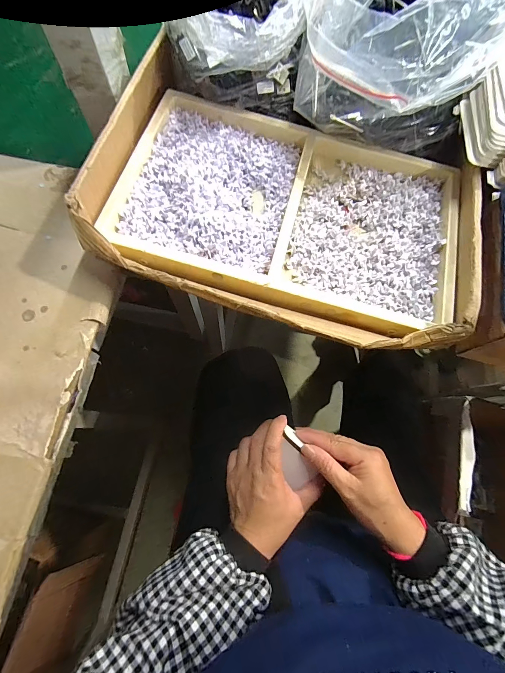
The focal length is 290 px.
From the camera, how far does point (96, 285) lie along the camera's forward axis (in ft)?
0.885

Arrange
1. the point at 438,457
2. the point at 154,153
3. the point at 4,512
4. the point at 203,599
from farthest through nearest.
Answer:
the point at 438,457
the point at 154,153
the point at 203,599
the point at 4,512

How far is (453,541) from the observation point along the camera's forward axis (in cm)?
27.1

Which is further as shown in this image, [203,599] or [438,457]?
[438,457]

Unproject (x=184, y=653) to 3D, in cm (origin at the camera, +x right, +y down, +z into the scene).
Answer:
(-5.6, 26.1, 24.1)

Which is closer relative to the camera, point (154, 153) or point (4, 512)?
point (4, 512)

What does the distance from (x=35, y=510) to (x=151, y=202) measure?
0.273 m

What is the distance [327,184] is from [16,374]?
0.345 m

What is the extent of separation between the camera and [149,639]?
0.787ft

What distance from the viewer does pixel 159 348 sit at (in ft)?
3.348

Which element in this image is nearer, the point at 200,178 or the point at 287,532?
the point at 200,178

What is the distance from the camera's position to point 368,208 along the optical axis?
302 millimetres

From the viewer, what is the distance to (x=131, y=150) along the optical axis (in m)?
0.284

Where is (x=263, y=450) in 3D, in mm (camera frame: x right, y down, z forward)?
(11, 123, 315)

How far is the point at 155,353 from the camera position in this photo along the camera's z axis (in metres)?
1.013

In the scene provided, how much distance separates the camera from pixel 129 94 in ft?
0.863

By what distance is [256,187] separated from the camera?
0.995ft

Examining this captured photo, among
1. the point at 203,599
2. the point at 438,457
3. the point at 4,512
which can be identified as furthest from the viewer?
the point at 438,457

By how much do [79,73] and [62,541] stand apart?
899 millimetres

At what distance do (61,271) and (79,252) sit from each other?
0.025 meters

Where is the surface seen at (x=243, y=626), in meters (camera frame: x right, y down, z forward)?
(-0.008, 0.248, 0.249)

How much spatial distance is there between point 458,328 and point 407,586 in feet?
0.779

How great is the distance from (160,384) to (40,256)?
2.574 ft
